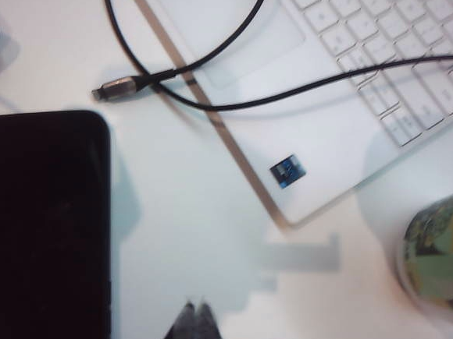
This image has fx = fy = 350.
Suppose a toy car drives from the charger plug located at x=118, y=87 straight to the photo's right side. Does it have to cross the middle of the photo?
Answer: yes
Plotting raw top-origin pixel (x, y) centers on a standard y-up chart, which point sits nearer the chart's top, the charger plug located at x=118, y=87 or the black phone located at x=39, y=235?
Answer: the black phone
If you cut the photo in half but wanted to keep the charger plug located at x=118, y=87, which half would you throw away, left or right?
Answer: right
